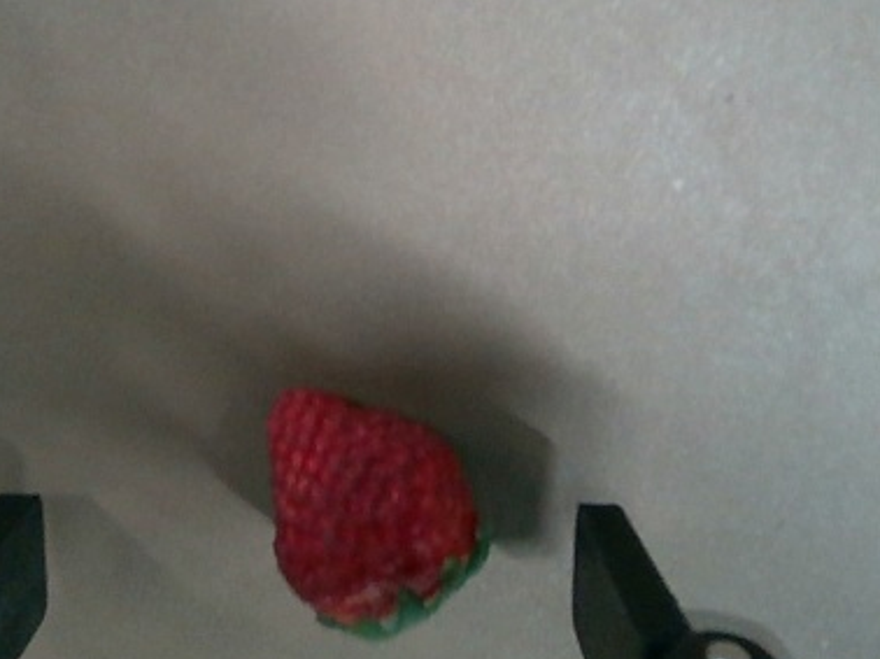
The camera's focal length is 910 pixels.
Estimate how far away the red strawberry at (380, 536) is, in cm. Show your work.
Real span: about 3.3 cm
Endpoints: (373, 408), (387, 633)
Span in pixels = sqrt((387 - 373)^2 + (633 - 408)^2) = 225 px
Distance from the camera = focal length * real span / span in pixels = 910 * 3.3 / 225 = 13.3 cm
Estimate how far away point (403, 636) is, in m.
0.159
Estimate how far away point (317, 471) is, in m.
0.133
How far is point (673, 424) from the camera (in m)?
0.150
